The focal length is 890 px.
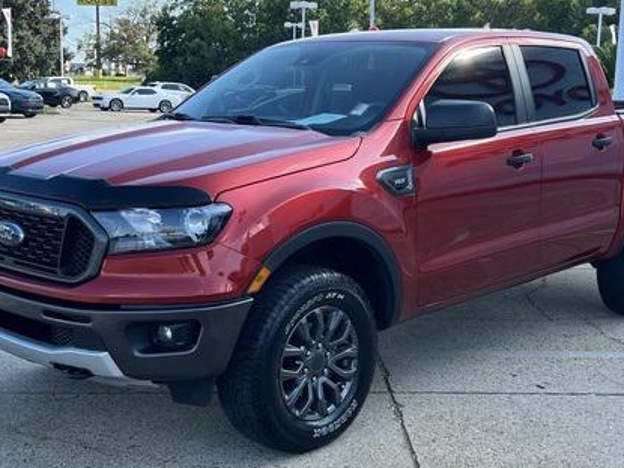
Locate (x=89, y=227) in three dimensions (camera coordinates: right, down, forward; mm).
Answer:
(-854, -23, 3427)

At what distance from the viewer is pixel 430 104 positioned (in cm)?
439

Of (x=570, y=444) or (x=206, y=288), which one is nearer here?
(x=206, y=288)

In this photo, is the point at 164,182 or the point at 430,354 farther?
the point at 430,354

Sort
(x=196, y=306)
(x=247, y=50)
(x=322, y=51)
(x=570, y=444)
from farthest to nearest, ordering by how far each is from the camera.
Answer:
(x=247, y=50) → (x=322, y=51) → (x=570, y=444) → (x=196, y=306)

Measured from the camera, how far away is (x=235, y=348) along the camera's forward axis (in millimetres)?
3592

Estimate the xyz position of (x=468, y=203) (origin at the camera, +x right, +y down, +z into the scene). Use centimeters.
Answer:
(79, -15, 451)

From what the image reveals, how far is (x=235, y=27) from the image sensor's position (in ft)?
246

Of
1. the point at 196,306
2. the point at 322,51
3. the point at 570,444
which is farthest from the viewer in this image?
the point at 322,51

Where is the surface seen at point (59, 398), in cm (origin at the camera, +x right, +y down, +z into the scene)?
(-131, 85, 462)

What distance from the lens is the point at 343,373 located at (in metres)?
4.02

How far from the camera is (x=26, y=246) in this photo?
3.66m

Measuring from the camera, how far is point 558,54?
5488 millimetres

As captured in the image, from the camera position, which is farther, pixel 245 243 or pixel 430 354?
pixel 430 354

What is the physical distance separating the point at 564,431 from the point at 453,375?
92 centimetres

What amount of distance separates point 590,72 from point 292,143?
8.65 feet

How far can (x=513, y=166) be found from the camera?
478 centimetres

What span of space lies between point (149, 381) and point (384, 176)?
55.5 inches

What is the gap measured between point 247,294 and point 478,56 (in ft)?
6.94

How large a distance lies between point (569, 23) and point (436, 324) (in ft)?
230

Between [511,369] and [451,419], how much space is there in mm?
913

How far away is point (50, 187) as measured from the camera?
358 centimetres

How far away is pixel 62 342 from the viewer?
11.6 feet
